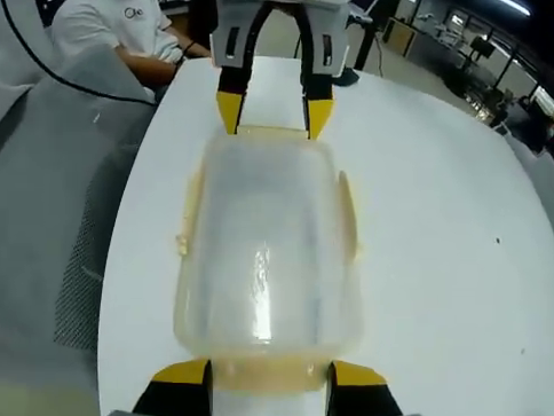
What depth does the camera see the surface at 359,348 at? In mm, please. Roughly is fine.
=> 187
Estimate how far from the lens the surface at 153,57 is. In mm, please. Roughly is fine.
=> 584
Pick the farther one: the surface at 289,76 or the surface at 409,80.
=> surface at 409,80
Is it the surface at 215,209 or the surface at 165,73 that's farther from the camera?
=> surface at 165,73
